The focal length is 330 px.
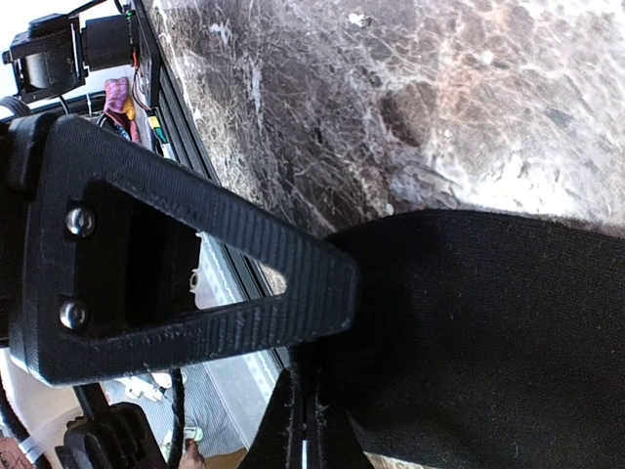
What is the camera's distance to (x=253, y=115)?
139 mm

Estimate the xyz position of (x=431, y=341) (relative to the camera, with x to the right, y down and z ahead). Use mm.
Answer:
(33, 28, 80)

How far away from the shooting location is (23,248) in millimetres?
61

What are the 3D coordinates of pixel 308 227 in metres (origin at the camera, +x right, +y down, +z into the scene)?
(0.002, -0.002, 0.127)

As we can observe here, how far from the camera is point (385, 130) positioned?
0.08m

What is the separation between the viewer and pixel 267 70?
0.12 metres

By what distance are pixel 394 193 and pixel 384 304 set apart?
0.03 meters

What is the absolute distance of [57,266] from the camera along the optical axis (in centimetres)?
6.2

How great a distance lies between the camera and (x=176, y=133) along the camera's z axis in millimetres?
268

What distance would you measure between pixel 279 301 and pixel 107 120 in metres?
0.57

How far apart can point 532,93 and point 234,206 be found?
6.5 cm

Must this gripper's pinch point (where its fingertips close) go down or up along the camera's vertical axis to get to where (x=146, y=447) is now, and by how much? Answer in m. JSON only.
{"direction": "down", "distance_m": 0.029}

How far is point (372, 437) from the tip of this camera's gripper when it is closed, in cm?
2.9

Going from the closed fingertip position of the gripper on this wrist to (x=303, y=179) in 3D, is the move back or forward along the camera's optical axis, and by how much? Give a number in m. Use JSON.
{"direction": "forward", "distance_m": 0.027}

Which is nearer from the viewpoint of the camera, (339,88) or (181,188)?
(181,188)

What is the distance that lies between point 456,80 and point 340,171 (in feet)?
0.16

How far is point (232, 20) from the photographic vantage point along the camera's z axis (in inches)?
5.11

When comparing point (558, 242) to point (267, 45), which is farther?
point (267, 45)

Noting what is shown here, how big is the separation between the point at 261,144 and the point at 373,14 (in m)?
0.08

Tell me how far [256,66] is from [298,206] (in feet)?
0.20

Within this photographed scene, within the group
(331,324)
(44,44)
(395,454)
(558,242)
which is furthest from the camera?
(44,44)

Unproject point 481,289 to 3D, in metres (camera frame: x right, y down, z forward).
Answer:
(0.039, 0.012, 0.066)

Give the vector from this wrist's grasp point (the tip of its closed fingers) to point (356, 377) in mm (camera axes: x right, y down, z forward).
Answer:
(17, -6, 5)

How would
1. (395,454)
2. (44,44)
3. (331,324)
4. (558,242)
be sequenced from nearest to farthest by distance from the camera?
(558,242) → (331,324) → (395,454) → (44,44)

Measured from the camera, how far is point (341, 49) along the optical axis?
0.275 feet

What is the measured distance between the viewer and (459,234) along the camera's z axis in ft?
0.23

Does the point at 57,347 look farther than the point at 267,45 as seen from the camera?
No
